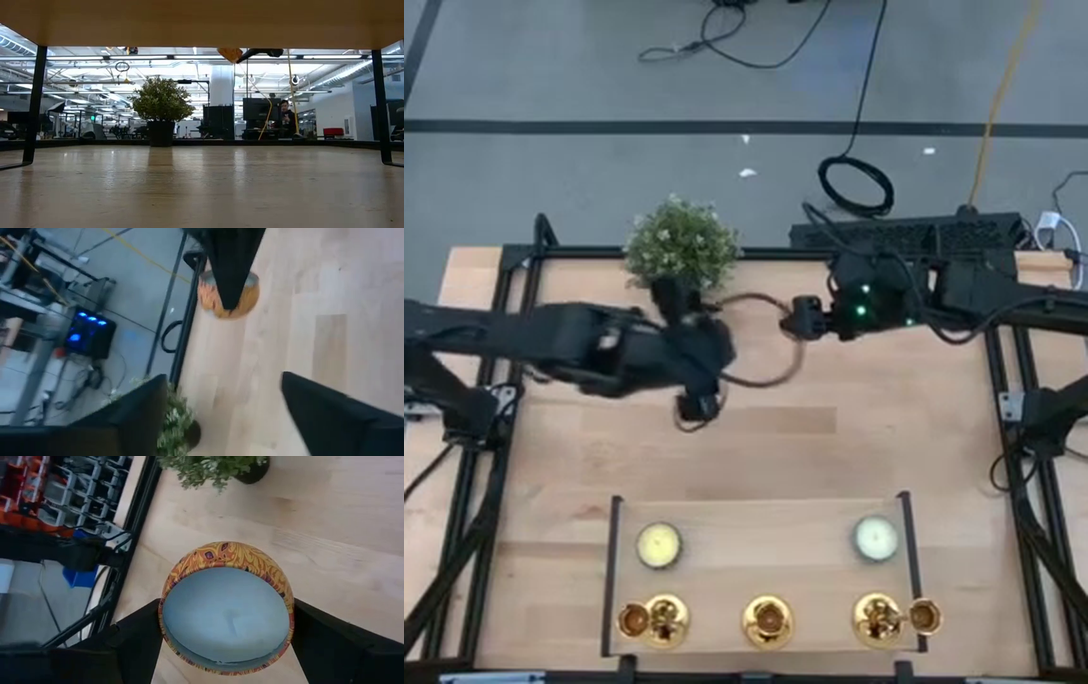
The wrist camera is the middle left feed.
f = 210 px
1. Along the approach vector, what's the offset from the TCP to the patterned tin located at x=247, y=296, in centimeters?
Roughly 10.0 cm.
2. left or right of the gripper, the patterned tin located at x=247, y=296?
It's right for the patterned tin located at x=247, y=296.
